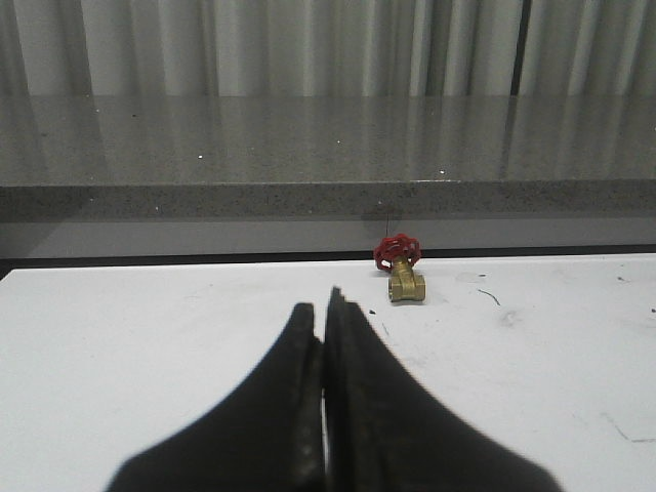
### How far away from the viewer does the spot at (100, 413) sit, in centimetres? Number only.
36.0

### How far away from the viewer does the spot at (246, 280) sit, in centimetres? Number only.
54.0

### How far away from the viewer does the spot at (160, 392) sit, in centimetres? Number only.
38.1

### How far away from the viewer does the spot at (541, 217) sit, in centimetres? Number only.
58.0

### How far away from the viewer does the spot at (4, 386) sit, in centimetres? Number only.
38.5

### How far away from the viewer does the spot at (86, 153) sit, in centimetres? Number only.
65.3

